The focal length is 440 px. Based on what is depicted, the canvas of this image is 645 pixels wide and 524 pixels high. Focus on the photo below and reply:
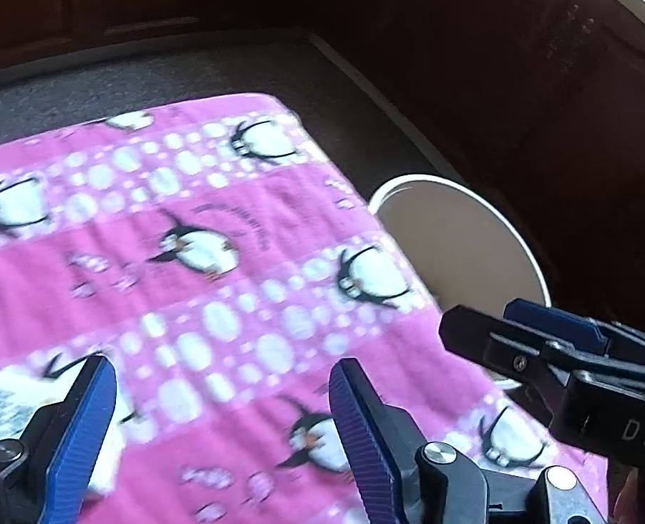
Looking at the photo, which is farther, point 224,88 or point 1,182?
point 224,88

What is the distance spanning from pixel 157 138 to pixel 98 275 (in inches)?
4.92

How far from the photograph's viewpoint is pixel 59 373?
19.3cm

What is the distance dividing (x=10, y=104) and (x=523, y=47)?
4.477ft

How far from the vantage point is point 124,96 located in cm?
108.3

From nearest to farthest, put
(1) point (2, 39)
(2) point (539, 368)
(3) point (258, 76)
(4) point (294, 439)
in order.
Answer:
(2) point (539, 368)
(4) point (294, 439)
(1) point (2, 39)
(3) point (258, 76)

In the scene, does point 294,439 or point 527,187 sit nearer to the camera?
point 294,439

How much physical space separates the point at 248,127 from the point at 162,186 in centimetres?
9.6

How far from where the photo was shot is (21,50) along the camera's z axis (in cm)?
88.9

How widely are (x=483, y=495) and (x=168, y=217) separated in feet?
0.822

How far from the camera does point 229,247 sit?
0.274 metres

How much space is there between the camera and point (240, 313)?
0.252 metres

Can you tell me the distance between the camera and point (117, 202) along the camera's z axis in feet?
0.865

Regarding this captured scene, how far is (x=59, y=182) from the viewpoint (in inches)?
10.02

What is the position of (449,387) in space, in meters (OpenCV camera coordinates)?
(0.083, 0.078, 0.266)

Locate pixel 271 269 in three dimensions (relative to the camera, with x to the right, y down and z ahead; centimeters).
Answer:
(-3.2, 0.5, 27.6)

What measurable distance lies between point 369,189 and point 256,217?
3.030 ft

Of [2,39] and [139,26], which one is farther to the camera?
[139,26]

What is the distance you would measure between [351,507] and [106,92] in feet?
4.008

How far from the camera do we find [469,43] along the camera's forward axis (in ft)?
3.465

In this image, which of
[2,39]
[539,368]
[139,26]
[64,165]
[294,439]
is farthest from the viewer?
[139,26]

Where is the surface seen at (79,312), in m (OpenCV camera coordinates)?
(-0.132, 0.028, 0.216)

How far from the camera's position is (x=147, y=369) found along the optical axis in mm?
214
